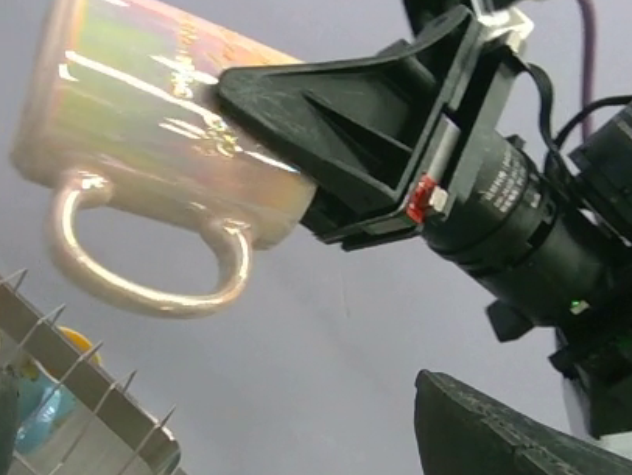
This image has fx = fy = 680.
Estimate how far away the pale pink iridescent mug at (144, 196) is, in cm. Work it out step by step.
Physical size ≈ 11.3 cm
Edges: (105, 299), (212, 23)
Size in pixels = √((212 − 105)² + (299 − 23)²) = 296 px
Distance from the camera = focal length × physical size ÷ size in pixels = 680 × 11.3 ÷ 296 = 26.0 cm
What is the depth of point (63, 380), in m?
0.382
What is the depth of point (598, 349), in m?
0.327
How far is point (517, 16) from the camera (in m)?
0.319
